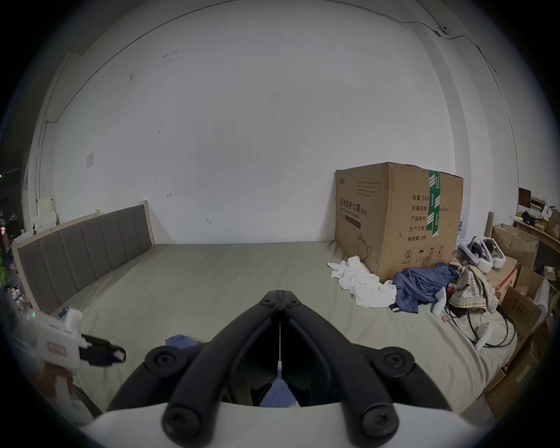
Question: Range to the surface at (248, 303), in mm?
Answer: 543mm

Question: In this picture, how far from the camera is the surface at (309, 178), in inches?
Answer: 42.6in

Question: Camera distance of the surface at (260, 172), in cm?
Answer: 107.4cm

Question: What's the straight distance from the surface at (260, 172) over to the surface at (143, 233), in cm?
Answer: 106.6cm

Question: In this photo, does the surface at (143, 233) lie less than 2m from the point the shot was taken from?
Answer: yep

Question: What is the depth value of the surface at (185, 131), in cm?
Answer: 98.7cm

